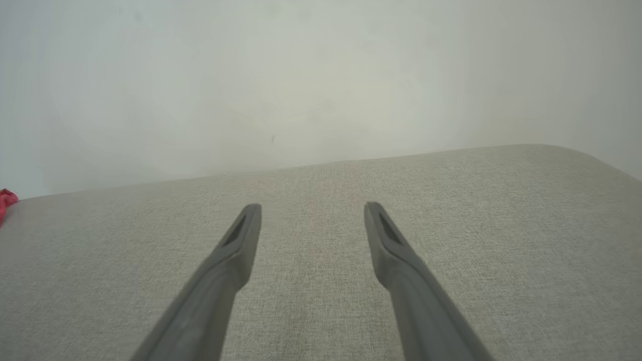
(1) Report the depth value at point (264, 155). Give it in inches.
Solution: ~21.4 inches
(2) Which object has the greater depth, point (142, 326) or point (348, 129)?
Solution: point (348, 129)
(3) I need to know: is point (63, 79) nearer the camera than point (509, 258) is? Return a boolean.
Solution: false
(4) What's the distance from my viewpoint to point (187, 203)? Give it in inches.
Solution: ~12.1 inches
(5) Find the distance between point (118, 330) and the camera. Give it in inches.
Solution: ~6.4 inches
(6) Compute the norm of the vector from point (118, 330) to point (264, 155). Give it in inches.
Solution: ~16.2 inches
(7) Point (348, 129) to point (509, 258), how far? Give it in inches.
Solution: ~14.8 inches
